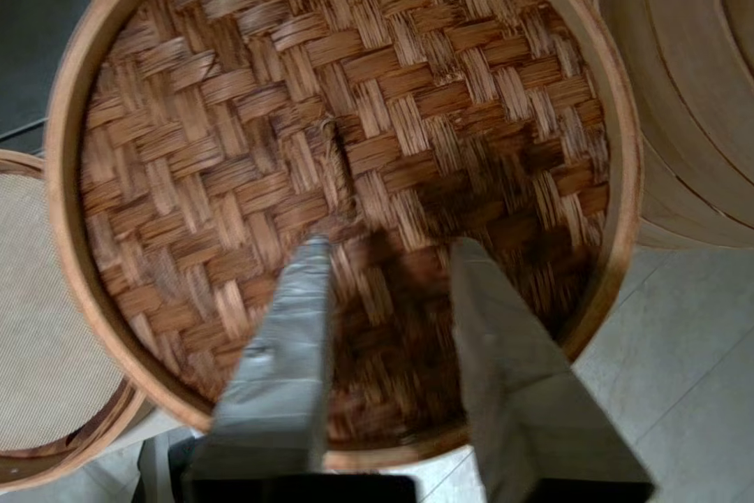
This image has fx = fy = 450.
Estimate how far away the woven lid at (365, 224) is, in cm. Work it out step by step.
Physical size ≈ 24.8 cm
Edge pixels: (85, 224), (603, 224)
Size in pixels = 603 - 85 = 518 px
Distance from the camera = focal length · physical size / size in pixels = 450 · 24.8 / 518 = 21.5 cm
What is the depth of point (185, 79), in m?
0.207
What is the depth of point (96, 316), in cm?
20.4
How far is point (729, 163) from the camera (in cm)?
21.1
